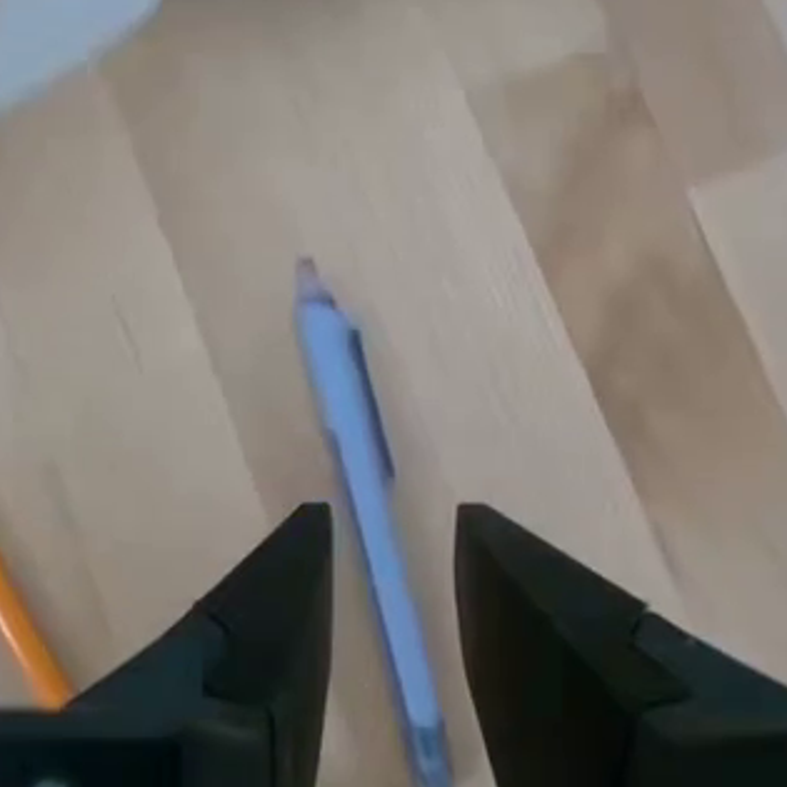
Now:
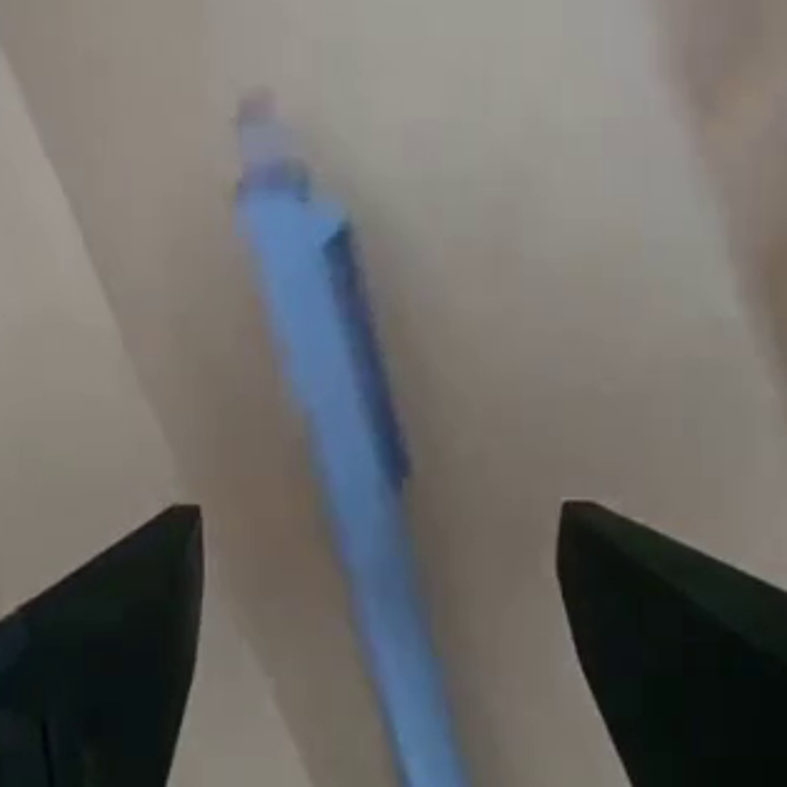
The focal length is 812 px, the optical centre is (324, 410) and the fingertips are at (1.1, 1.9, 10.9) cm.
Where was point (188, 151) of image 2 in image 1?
[267, 283]
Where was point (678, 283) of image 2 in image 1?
[544, 365]
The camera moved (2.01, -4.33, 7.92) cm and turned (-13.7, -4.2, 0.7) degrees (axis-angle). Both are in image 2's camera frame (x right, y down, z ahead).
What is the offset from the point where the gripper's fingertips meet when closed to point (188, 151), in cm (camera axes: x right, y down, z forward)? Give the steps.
In image 1: (267, 283)
Lens distortion: small
Corrected for the turn = (267, 283) rotated by (13.7, 4.2, -0.7) degrees = (322, 73)
Disparity in x = 322 - 188 = 134 px
Pixels from centre = 322 - 324 = -2 px
Depth = (focal length * move right - pixels from centre * move ahead) / disparity = (812 * 2.01 - (-2) * 7.92) / 134 = (1632.12 - (-15.84)) / 134 = 1647.96 / 134 = 12.3 cm
Right of the camera = (x - centre x) * depth / focal length = (188 - 324) * 12.3 / 812 = -2.1 cm
Down from the camera = (y - centre y) * depth / focal length = (151 - 410) * 12.3 / 812 = -3.9 cm
From the fingertips = (right, down, depth) - fingertips = (-2.1, -3.9, 12.3) - (1.1, 1.9, 10.9) = (-3.2, -5.8, 1.4) cm
Between the fingers? no
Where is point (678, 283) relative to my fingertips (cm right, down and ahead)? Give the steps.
In image 1: (544, 365)
Lens distortion: small
Corrected for the turn = (544, 365) rotated by (13.7, 4.2, -0.7) degrees = (619, 157)
Disparity in y = 157 - 283 = -126 px
Pixels from centre = 157 - 410 = -253 px
Depth = (focal length * move down - pixels from centre * move ahead) / disparity = (812 * (-4.33) - (-253) * 7.92) / (-126) = (-3515.96 - (-2003.76)) / (-126) = -1512.2 / (-126) = 12.0 cm
Right of the camera = (x - centre x) * depth / focal length = (678 - 324) * 12.0 / 812 = 5.2 cm
Down from the camera = (y - centre y) * depth / focal length = (283 - 410) * 12.0 / 812 = -1.9 cm
From the fingertips = (right, down, depth) - fingertips = (5.2, -1.9, 12.0) - (1.1, 1.9, 10.9) = (4.1, -3.8, 1.1) cm
Between the fingers? no
